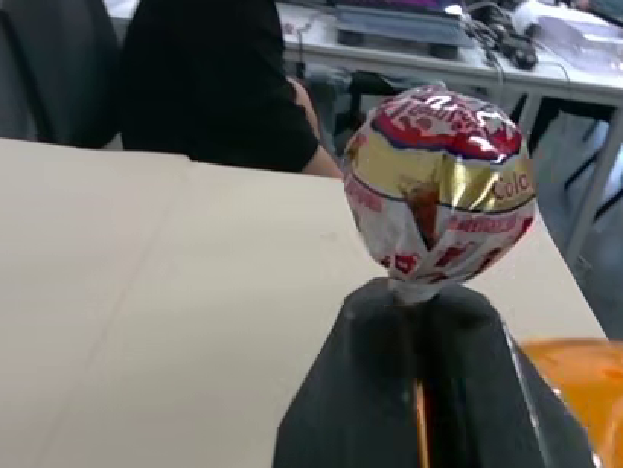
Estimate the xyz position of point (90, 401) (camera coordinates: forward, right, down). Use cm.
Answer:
(38.6, -13.8, 10.6)

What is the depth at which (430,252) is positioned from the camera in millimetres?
79

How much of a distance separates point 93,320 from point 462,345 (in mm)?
425

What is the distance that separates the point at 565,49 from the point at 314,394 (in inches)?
65.04

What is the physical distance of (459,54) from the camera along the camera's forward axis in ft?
4.502

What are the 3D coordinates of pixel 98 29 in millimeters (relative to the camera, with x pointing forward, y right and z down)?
(1167, -394, -379)

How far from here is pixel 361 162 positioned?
85 mm

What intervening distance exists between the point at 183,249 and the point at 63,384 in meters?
0.185

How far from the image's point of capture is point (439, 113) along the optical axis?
83 millimetres

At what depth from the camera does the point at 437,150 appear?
7.9 cm

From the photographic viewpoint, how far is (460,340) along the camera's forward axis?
75mm

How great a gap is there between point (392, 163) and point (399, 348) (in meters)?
0.025

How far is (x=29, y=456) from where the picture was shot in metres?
0.344

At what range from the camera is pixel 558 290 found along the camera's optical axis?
0.549 m

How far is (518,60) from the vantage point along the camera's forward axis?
1.359 m

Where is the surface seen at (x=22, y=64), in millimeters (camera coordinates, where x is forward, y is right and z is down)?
(948, -431, -253)

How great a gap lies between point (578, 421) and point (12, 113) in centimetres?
104.1

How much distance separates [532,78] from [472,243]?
53.91 inches
